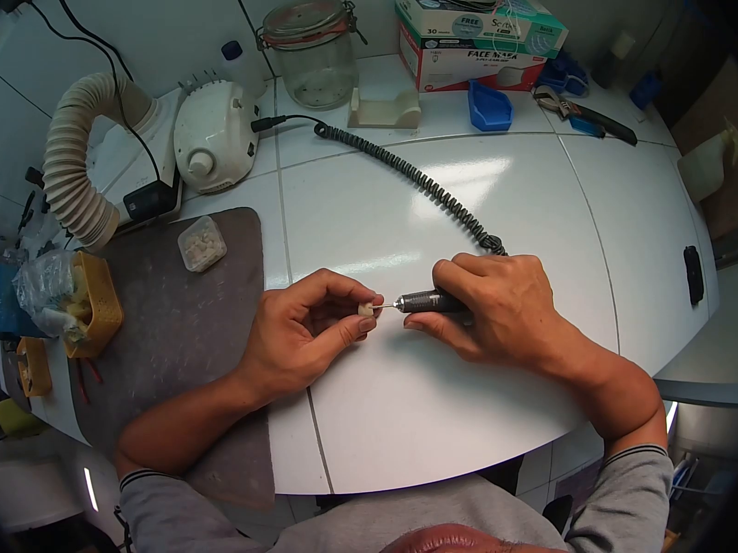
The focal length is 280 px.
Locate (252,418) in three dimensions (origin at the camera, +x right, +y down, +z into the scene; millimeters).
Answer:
(-130, 163, 274)

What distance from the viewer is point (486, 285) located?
0.21 m

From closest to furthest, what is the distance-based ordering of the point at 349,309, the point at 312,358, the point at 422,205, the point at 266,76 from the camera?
the point at 312,358, the point at 349,309, the point at 422,205, the point at 266,76

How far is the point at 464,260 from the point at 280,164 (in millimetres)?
245

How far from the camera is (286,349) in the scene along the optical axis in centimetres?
21.8

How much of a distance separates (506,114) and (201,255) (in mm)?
442

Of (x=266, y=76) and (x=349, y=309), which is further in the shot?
(x=266, y=76)

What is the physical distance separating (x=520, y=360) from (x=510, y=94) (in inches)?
15.32

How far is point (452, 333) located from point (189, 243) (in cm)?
31.7

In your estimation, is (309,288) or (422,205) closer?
(309,288)

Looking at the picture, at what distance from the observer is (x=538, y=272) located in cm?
22.5

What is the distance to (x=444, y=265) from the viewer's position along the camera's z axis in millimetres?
238

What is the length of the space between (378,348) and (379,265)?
0.282ft

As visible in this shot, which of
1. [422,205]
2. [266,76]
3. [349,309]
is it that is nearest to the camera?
[349,309]

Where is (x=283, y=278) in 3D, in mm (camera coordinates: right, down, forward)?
(-92, 3, 299)

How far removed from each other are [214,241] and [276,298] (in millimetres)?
152

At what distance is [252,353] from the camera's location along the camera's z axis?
0.22 m

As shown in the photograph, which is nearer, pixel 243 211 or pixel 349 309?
pixel 349 309

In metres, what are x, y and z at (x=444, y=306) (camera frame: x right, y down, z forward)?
(0.067, 0.026, 0.243)

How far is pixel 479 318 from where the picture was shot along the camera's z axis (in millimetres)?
215

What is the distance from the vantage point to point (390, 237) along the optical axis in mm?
302

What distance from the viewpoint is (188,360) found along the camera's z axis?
27.7 cm

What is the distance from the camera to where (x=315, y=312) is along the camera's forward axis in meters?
0.26
